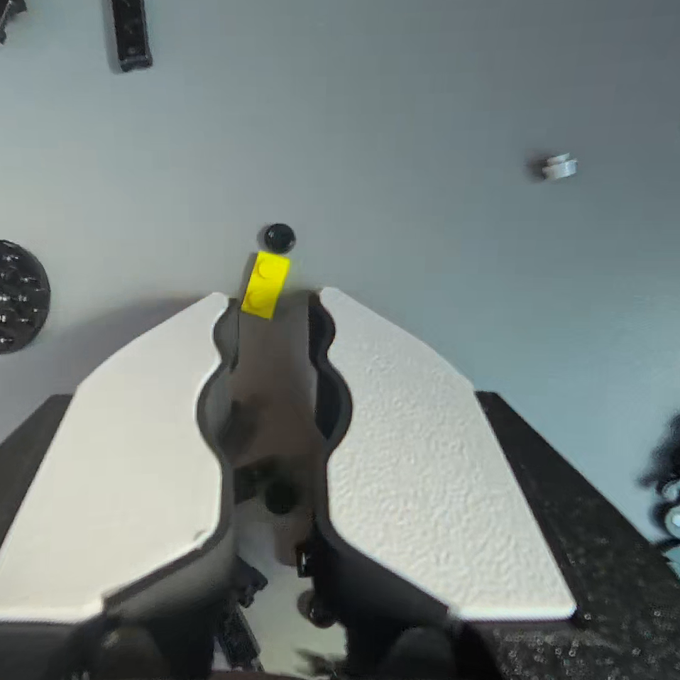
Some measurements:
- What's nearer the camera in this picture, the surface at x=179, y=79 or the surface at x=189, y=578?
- The surface at x=189, y=578, I think.
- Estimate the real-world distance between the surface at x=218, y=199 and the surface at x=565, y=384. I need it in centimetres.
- Somewhere around 9.9 centimetres.
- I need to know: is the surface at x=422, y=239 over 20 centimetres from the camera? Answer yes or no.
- No
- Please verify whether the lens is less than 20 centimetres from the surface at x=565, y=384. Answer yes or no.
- Yes
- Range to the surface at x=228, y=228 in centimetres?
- 14.9 centimetres.
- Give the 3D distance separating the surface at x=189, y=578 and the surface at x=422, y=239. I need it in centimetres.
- Just about 10.4 centimetres.
